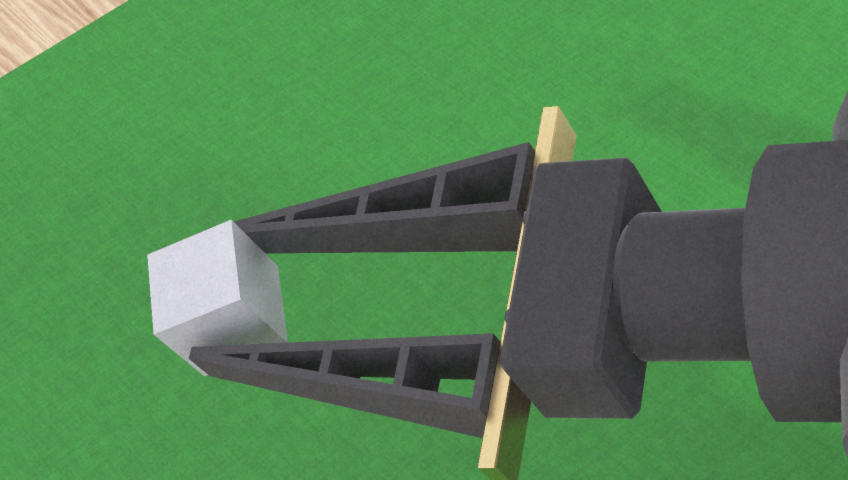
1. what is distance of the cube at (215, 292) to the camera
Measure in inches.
Approximately 21.3 inches
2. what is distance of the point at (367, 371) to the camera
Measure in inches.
Approximately 20.7 inches
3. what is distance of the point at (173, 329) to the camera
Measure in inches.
Approximately 21.3 inches
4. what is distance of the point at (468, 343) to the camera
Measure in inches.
Approximately 19.4 inches
